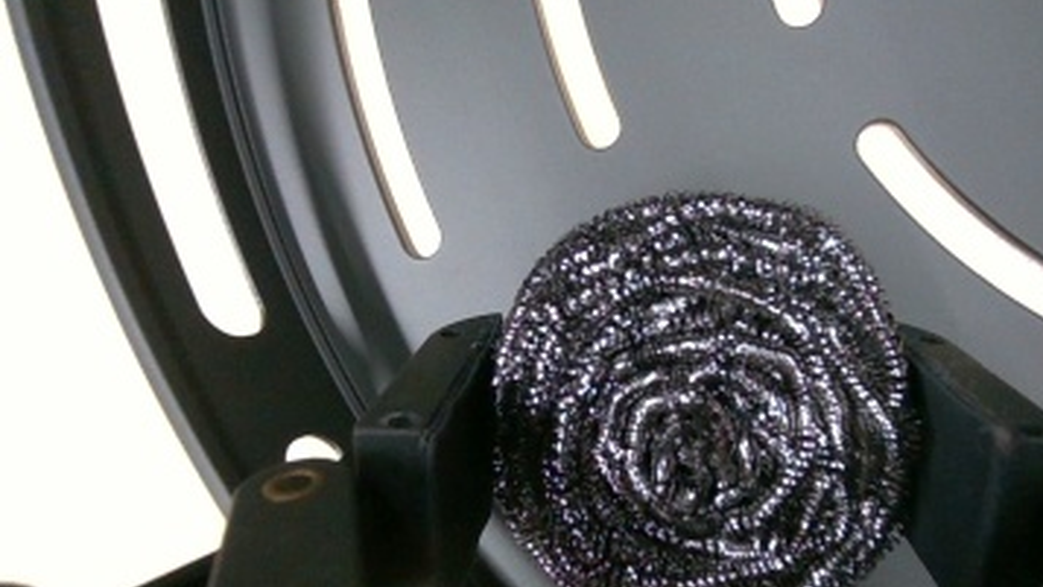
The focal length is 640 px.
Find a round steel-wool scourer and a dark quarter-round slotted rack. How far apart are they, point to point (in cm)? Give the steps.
Round steel-wool scourer: pixel (708, 427), depth ≈ 7.6 cm
Dark quarter-round slotted rack: pixel (953, 59), depth ≈ 10.7 cm
Offset across the image ≈ 7.3 cm
Depth offset = 10.7 - 7.6 = 3.1 cm
Total distance = √(offset across the image² + depth offset²) = √(7.3² + 3.1²) = 7.9 cm
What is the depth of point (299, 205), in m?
0.13
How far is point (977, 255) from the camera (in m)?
0.11
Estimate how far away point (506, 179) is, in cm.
12.1
